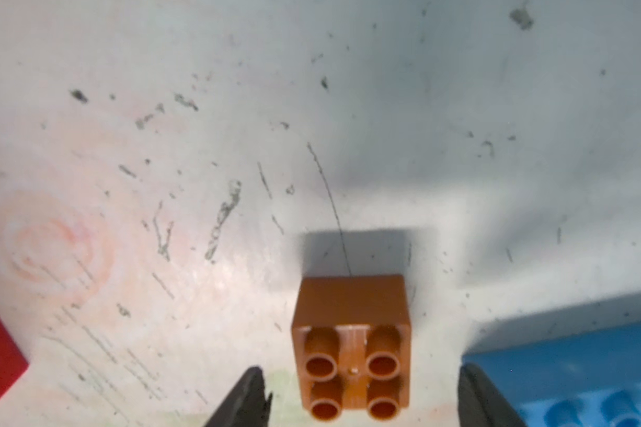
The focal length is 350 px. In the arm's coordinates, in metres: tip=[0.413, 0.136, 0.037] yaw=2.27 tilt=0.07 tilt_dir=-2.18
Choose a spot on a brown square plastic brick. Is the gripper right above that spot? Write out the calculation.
Brown square plastic brick: pixel (350, 327)
Going straight down, the gripper lands at: (356, 372)
Error right in the image: about -0.002 m
Error up in the image: about 0.015 m
Image right, in the arm's axes = (cos(yaw), sin(yaw)) = (cos(2.27), sin(2.27)) = (-0.644, 0.765)
Image up, in the arm's axes = (-sin(yaw), cos(yaw)) = (-0.765, -0.644)
Move = error right * image right + error up * image up = -0.002 * (-0.644, 0.765) + 0.015 * (-0.765, -0.644) = (-0.010, -0.011) m
New position = tip + move = (0.413, 0.136) + (-0.010, -0.011) = (0.403, 0.125) m
Distance to move = sqrt((-0.010)^2 + (-0.011)^2) = 0.015 m
Lined up (within 0.02 m)? 0.015 < 0.02, so yes
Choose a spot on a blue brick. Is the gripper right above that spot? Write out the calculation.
Blue brick: pixel (601, 391)
Going straight down, the gripper lands at: (356, 372)
Error right in the image: about 0.072 m
Error up in the image: about -0.011 m
Image right, in the arm's axes = (cos(yaw), sin(yaw)) = (cos(2.27), sin(2.27)) = (-0.644, 0.765)
Image up, in the arm's axes = (-sin(yaw), cos(yaw)) = (-0.765, -0.644)
Move = error right * image right + error up * image up = 0.072 * (-0.644, 0.765) + (-0.011) * (-0.765, -0.644) = (-0.038, 0.062) m
New position = tip + move = (0.413, 0.136) + (-0.038, 0.062) = (0.375, 0.198) m
Distance to move = sqrt((-0.038)^2 + 0.062^2) = 0.073 m
Lined up (within 0.02 m)? 0.073 >= 0.02, so no
